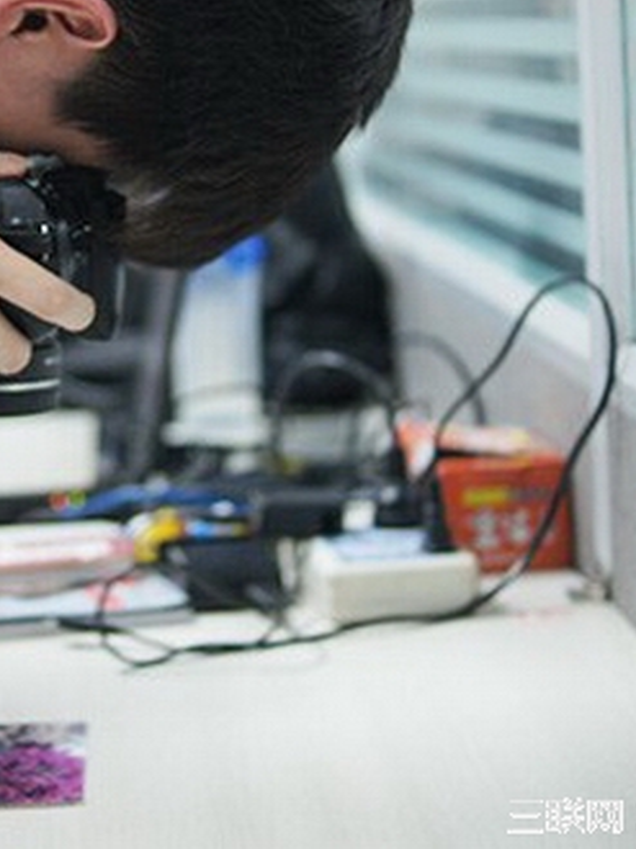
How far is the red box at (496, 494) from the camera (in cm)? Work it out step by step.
Edge pixels: (403, 455), (565, 456)
Physical size ~ 11.5 cm
Apparent size = sqrt((565 - 403)**2 + (456 - 455)**2) = 162 px
Focal length ~ 1850 px
Depth = focal length * physical size / apparent size = 1850 * 11.5 / 162 = 131.3 cm
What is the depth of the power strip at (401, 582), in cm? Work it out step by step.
Edge pixels: (300, 595), (480, 577)
Physical size ~ 11.9 cm
Apparent size = sqrt((480 - 300)**2 + (595 - 577)**2) = 181 px
Depth = focal length * physical size / apparent size = 1850 * 11.9 / 181 = 121.6 cm
